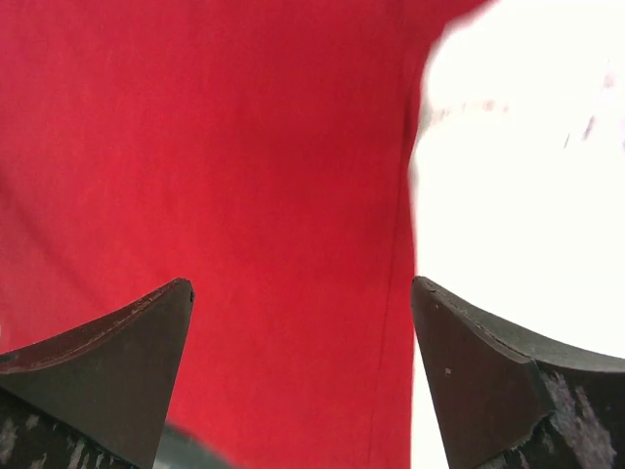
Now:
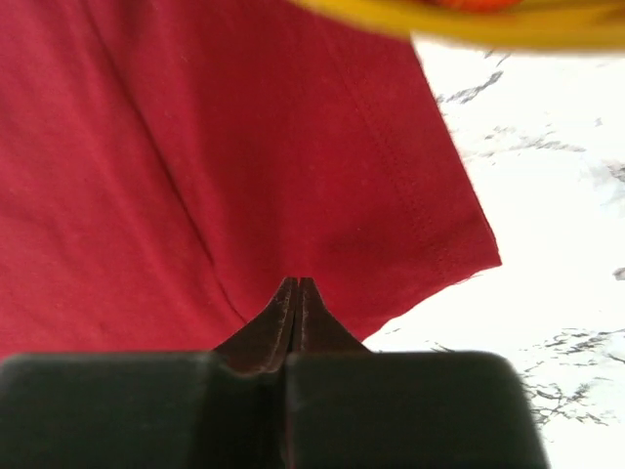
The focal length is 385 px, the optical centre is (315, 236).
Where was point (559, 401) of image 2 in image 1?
out of view
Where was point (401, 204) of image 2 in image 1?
out of view
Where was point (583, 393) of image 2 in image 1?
out of view
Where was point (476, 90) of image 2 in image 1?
out of view
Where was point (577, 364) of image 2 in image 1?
out of view
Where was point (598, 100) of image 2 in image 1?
out of view
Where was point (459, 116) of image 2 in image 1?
out of view
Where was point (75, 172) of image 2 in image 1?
out of view
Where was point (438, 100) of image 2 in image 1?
out of view
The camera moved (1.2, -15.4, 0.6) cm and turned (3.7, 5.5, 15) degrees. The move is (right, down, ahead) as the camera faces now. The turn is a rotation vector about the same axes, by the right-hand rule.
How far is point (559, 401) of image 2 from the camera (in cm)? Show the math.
Match in image 1: out of view, so can't triangulate
Depth ≈ 18.3 cm
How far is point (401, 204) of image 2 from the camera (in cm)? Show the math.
Match in image 1: out of view, so can't triangulate
Depth ≈ 15.3 cm
